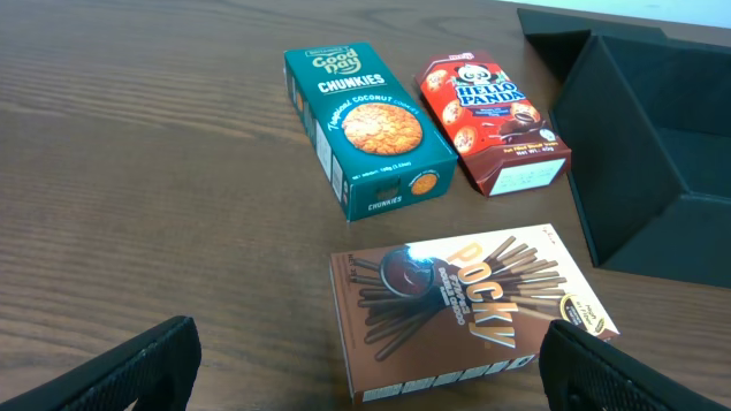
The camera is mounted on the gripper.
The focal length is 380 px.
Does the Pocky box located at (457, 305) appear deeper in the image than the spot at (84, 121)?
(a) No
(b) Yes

a

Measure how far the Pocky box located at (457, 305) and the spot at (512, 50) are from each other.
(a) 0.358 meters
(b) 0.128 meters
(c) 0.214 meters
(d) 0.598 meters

a

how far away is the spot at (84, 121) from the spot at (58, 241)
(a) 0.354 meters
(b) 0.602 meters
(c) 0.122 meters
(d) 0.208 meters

c

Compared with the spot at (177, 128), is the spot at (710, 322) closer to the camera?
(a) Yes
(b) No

a

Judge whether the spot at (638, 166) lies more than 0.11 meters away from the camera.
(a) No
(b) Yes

b

